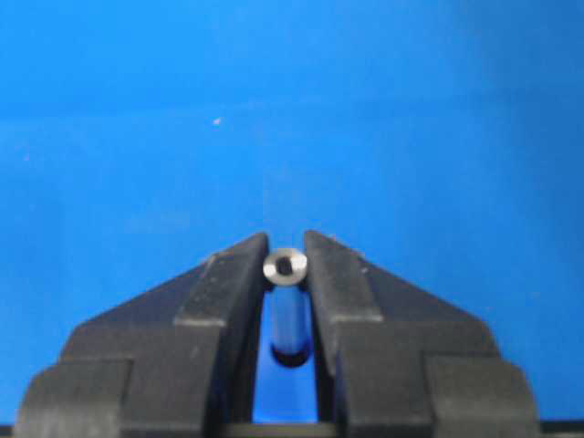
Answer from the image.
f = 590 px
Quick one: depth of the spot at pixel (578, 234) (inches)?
10.4

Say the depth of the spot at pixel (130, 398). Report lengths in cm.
8.0

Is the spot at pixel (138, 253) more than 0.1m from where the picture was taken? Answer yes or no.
yes

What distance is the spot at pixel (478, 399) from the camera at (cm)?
7.9

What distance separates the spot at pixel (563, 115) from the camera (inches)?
11.7

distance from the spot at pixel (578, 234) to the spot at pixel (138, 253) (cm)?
19.2

